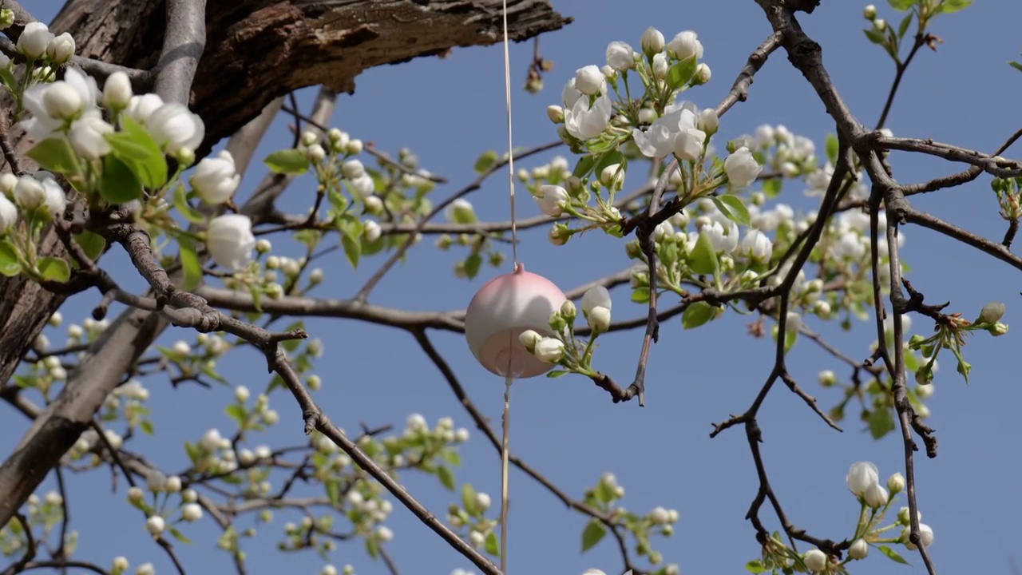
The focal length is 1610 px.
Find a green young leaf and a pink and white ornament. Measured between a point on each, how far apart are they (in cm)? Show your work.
Green young leaf: at (140, 152), depth ≈ 55.3 cm
Pink and white ornament: at (510, 321), depth ≈ 71.8 cm
Offset across the image ≈ 14.1 cm
Depth offset = 71.8 - 55.3 = 16.5 cm
Straight-line distance = sqrt(offset across the image^2 + depth offset^2) = sqrt(14.1^2 + 16.5^2) = 21.7 cm
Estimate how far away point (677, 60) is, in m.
0.743
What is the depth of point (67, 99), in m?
0.556
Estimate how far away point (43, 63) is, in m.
0.741
